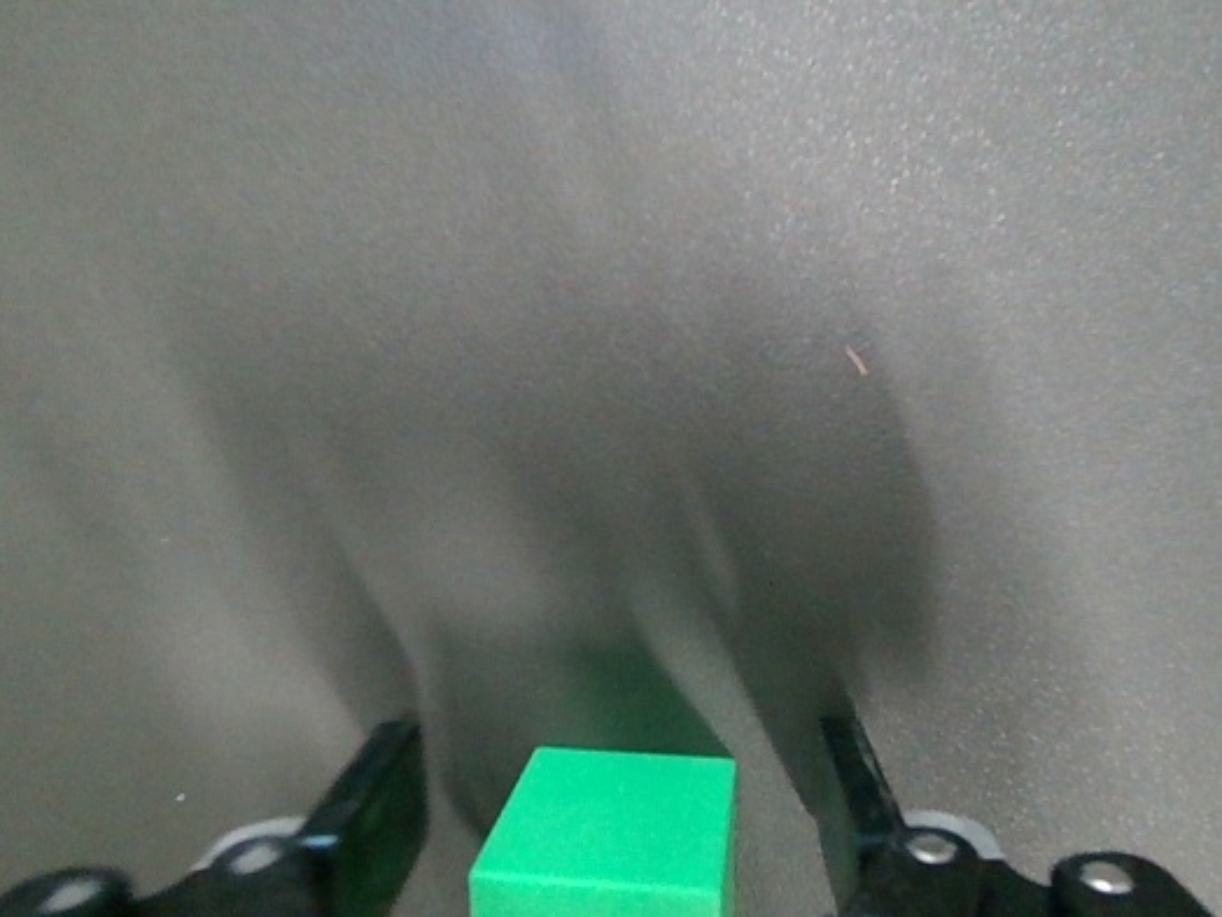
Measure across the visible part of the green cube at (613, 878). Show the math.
True size: about 3.5 cm
Edges: (469, 874), (730, 882)
Size in the image = sqrt((730 - 469)^2 + (882 - 874)^2) = 261 px
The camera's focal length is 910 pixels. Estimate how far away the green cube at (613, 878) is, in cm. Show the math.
Distance from the camera = focal length * true size / size in the image = 910 * 3.5 / 261 = 12.2 cm
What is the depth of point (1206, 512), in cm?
13.4
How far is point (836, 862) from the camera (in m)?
0.135
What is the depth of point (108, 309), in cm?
14.7
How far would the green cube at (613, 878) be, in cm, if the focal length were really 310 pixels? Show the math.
Distance from the camera = focal length * true size / size in the image = 310 * 3.5 / 261 = 4.2 cm
